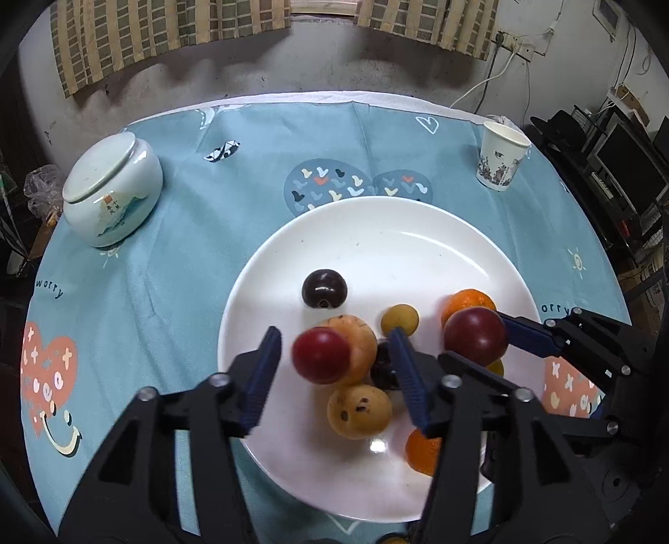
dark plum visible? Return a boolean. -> true
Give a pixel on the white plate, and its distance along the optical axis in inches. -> x=418, y=234, 8.9 inches
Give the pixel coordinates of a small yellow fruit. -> x=399, y=319
